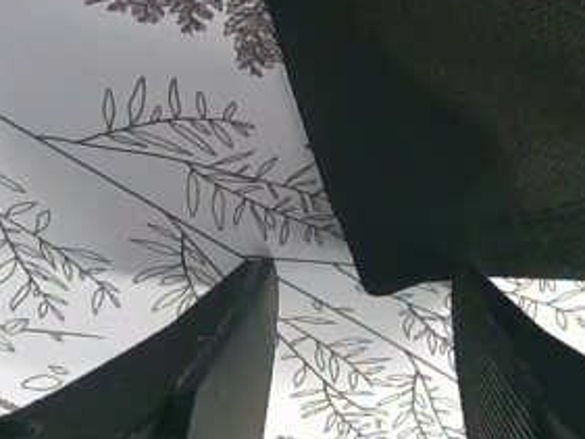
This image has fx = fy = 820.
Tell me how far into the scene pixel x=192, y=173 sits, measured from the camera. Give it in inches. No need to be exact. The depth is 5 in.
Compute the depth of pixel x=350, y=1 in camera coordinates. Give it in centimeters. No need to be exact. Maybe 11 cm.
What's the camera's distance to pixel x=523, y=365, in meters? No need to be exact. The depth is 0.09 m.
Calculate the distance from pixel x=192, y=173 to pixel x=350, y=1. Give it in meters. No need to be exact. Roughly 0.04 m.
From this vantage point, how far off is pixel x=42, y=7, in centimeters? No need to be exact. That's 12 cm.
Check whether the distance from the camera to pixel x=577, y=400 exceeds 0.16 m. No
